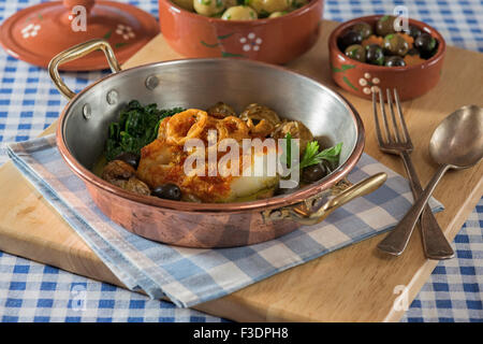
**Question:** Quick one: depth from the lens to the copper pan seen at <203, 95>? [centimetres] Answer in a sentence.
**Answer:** Relative to the camera, the copper pan seen at <203, 95> sits at a depth of 85.7 cm.

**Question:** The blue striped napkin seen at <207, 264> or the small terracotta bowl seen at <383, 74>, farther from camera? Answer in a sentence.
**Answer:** Ranking the blue striped napkin seen at <207, 264> and the small terracotta bowl seen at <383, 74> by depth, the farther comes out as the small terracotta bowl.

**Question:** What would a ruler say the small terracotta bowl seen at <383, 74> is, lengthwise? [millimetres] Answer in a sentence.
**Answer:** From one end to the other, the small terracotta bowl seen at <383, 74> is roughly 94 mm.

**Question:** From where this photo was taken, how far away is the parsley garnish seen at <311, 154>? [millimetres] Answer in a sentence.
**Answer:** From the lens, the parsley garnish seen at <311, 154> is about 779 mm away.

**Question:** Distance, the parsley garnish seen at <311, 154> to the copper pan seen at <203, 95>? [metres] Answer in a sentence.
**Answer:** The Euclidean distance from the parsley garnish seen at <311, 154> to the copper pan seen at <203, 95> measures 0.126 m.

